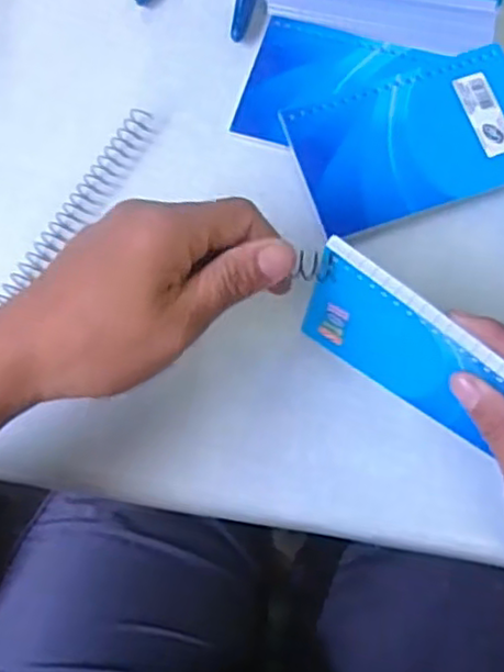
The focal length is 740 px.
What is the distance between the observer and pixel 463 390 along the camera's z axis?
311 millimetres

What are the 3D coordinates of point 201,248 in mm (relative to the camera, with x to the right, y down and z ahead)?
(-20, -35, 293)

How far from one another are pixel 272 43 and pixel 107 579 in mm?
346

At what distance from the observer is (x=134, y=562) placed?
0.501 metres

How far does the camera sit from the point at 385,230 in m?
0.383

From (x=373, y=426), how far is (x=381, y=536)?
5.0cm

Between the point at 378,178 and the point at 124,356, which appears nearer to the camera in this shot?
the point at 124,356

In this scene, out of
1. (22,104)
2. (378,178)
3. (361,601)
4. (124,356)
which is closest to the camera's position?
(124,356)

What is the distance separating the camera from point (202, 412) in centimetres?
36.9

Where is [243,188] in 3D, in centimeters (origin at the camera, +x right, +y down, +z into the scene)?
(-0.5, -8.0, 39.6)

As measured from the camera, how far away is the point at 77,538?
1.669 feet

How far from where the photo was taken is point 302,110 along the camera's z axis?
1.298ft

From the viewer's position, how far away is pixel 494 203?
38.1cm

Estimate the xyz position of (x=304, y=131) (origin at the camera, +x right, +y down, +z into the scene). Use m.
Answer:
(0.029, -0.111, 0.391)

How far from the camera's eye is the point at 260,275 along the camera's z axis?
29.6 centimetres

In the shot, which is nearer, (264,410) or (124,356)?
(124,356)

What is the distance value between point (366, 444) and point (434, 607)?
0.169 metres

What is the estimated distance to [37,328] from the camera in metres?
0.278

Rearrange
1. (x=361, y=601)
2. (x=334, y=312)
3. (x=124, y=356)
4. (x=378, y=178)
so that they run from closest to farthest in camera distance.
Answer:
(x=124, y=356) → (x=334, y=312) → (x=378, y=178) → (x=361, y=601)

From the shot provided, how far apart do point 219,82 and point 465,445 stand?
9.36 inches

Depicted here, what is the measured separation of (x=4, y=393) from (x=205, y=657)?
0.266 m

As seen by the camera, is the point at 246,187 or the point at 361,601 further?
the point at 361,601

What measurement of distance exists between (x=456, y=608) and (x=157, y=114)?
0.344 metres
